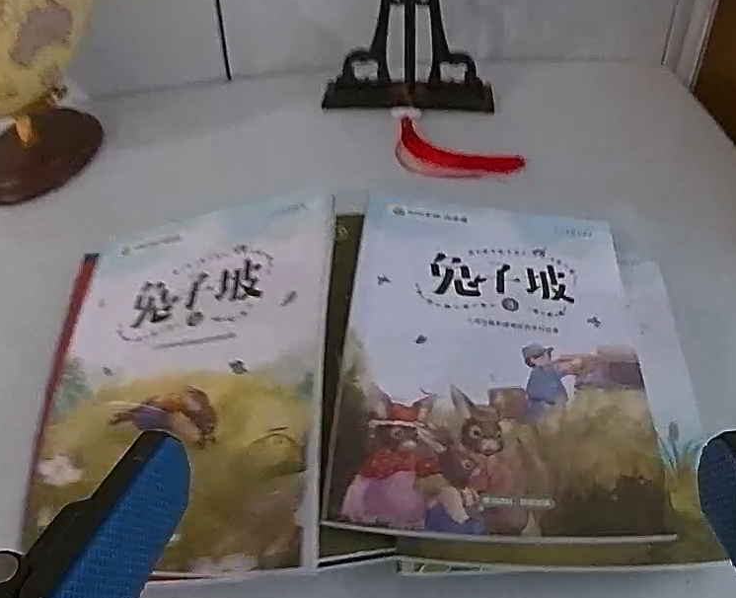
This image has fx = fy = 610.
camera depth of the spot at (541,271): 36 cm
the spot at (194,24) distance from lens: 54 cm
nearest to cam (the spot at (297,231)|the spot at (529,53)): the spot at (297,231)
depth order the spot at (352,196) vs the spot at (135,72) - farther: the spot at (135,72)
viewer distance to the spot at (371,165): 48 cm
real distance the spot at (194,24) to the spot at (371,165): 25 cm
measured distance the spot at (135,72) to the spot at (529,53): 42 cm
